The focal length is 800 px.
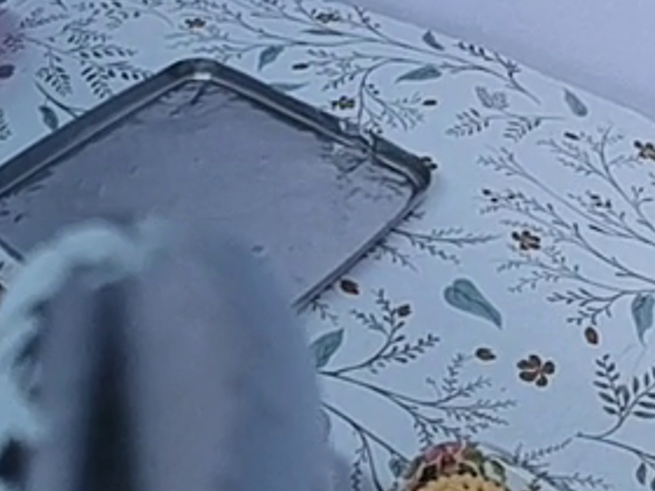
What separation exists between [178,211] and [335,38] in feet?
0.669

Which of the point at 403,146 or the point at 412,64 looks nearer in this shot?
the point at 403,146

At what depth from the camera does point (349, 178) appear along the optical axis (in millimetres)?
417

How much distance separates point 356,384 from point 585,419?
99 millimetres

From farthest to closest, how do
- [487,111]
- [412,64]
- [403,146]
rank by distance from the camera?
[412,64] → [487,111] → [403,146]

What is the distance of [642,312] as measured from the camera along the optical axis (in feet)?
1.196

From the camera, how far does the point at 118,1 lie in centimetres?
57.2

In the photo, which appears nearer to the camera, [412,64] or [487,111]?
[487,111]

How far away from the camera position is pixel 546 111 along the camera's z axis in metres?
0.479

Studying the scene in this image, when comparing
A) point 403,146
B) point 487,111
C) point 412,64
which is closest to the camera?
point 403,146

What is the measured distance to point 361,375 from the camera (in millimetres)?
330

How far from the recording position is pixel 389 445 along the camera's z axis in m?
0.307

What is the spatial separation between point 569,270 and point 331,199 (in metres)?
0.124

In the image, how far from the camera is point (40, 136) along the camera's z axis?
17.52 inches

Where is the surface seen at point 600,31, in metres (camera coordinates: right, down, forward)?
(0.178, -0.138, 0.485)

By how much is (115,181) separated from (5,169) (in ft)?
0.207

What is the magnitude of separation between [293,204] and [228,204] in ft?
0.107

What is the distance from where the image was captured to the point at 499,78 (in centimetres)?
50.4

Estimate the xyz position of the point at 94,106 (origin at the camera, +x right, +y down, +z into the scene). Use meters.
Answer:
(-0.140, -0.087, 0.470)

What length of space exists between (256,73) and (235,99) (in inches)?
1.36

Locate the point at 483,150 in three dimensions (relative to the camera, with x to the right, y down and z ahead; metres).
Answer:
(0.088, -0.054, 0.446)

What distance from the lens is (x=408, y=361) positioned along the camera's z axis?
337 millimetres
